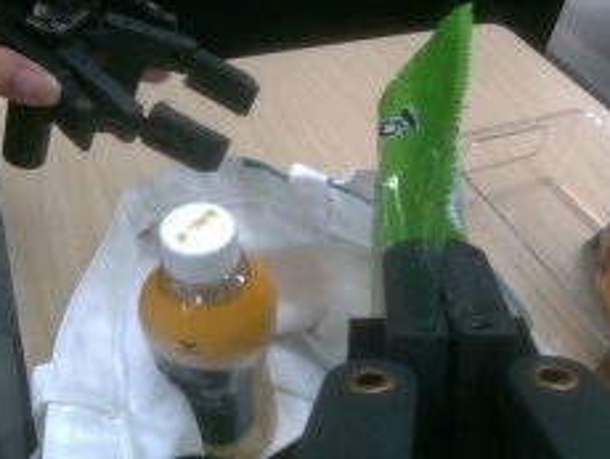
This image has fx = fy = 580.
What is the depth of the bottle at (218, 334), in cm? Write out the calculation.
Actual size ≈ 5.3 cm
Edges: (144, 334), (271, 334)
Apparent size = 271 − 144 = 127 px
Depth = focal length × actual size / apparent size = 580 × 5.3 / 127 = 24.2 cm
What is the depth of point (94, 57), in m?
0.315
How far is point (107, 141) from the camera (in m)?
0.501
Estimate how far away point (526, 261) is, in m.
0.464
